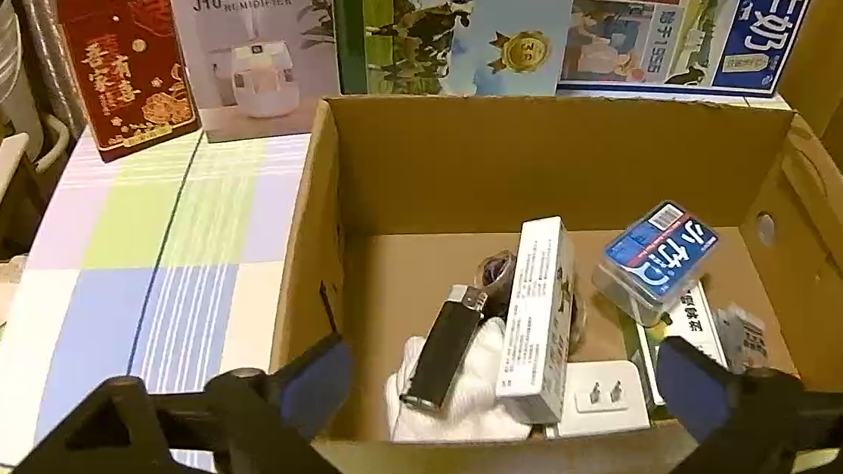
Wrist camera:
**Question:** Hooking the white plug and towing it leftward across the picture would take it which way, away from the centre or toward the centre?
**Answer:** toward the centre

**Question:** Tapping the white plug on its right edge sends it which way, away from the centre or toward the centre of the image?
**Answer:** toward the centre

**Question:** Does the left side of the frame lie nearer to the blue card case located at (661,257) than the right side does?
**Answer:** no

